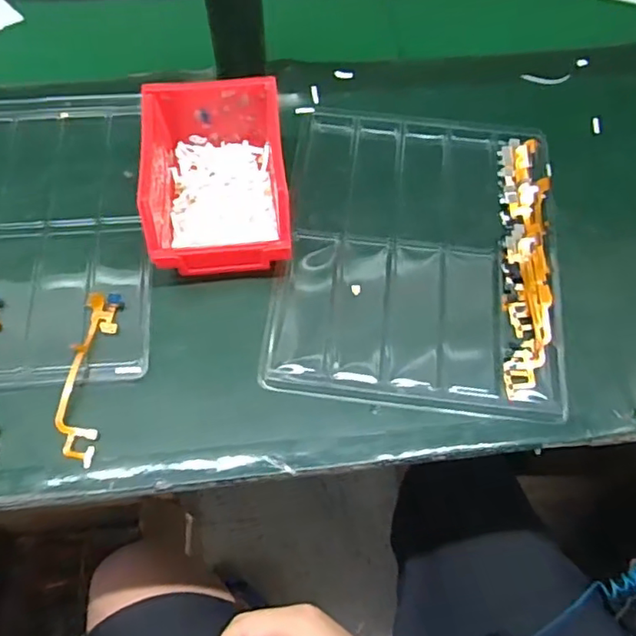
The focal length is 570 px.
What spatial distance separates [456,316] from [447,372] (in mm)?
50

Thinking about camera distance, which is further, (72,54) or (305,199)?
(72,54)

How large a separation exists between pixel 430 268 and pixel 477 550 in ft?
0.92

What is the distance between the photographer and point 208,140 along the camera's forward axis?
50.1cm

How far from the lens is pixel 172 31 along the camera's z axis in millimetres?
624

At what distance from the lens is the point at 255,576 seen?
102.1cm

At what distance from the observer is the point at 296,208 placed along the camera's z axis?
0.49 m

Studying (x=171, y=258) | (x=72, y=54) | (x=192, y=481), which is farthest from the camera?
(x=72, y=54)

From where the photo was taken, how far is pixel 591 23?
2.265 ft

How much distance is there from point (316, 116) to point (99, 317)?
0.27 meters

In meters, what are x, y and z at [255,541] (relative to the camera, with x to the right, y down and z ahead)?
(-0.114, 0.408, 1.042)

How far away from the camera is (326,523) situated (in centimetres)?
104.3

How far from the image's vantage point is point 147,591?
0.59m

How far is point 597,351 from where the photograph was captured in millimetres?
441

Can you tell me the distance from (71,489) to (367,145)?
37.1 centimetres

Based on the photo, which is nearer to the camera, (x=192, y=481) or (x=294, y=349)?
(x=192, y=481)

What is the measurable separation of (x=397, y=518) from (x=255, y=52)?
20.43 inches

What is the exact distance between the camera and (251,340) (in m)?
0.43

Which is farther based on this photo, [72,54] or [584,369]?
[72,54]

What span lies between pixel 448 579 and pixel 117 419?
1.105ft

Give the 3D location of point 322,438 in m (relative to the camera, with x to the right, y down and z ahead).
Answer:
(0.003, 0.084, 0.397)

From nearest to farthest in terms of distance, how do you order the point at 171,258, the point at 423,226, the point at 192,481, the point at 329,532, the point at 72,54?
1. the point at 192,481
2. the point at 171,258
3. the point at 423,226
4. the point at 72,54
5. the point at 329,532

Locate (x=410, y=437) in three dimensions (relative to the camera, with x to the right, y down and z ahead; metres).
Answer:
(0.065, 0.084, 0.401)
